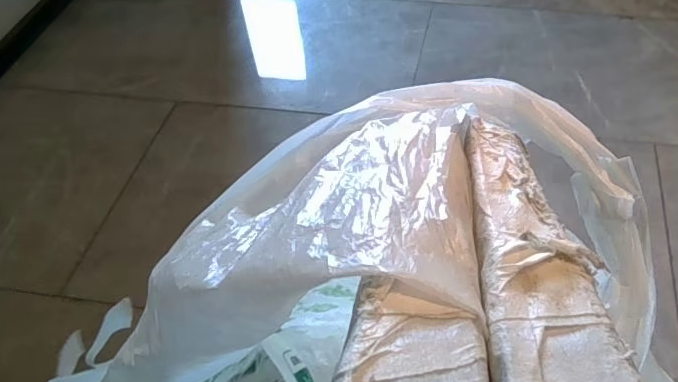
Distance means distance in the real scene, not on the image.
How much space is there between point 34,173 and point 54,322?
0.304 meters

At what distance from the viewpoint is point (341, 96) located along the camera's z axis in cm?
114.0

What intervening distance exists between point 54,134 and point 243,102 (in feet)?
1.040

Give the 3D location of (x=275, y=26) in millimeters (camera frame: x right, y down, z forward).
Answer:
(-125, -327, 1301)

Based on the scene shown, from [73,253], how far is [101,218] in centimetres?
6.7

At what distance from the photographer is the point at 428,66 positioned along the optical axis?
1.172 meters

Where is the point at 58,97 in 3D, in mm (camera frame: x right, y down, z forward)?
(-499, -168, 1208)

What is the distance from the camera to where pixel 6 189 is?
41.81 inches

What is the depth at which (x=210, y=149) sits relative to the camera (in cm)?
107.9

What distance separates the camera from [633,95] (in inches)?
42.11

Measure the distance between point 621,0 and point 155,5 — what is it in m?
0.968

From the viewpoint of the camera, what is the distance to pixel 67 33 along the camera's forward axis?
135.0 centimetres

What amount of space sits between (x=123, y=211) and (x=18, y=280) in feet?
0.539

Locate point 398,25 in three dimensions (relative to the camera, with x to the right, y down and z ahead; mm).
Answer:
(118, -327, 1270)

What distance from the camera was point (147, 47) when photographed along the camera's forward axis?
4.225ft

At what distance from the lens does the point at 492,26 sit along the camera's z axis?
4.062 feet

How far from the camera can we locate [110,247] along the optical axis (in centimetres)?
96.0
